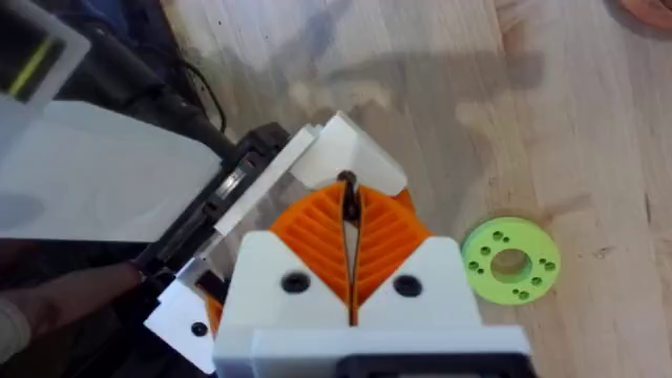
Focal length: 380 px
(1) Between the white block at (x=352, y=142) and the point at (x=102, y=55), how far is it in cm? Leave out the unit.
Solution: 14.0
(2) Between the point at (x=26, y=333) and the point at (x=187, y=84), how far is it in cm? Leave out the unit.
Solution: 93.7
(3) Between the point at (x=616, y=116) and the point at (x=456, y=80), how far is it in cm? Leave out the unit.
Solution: 14.2
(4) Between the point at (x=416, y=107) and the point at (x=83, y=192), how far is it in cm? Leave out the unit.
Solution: 27.9
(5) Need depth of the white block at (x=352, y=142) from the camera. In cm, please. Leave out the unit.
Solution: 19.8
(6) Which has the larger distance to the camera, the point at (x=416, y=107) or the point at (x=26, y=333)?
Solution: point at (x=26, y=333)
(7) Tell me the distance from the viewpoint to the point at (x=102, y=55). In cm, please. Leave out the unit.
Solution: 20.3
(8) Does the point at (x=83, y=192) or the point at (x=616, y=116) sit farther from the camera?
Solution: point at (x=616, y=116)
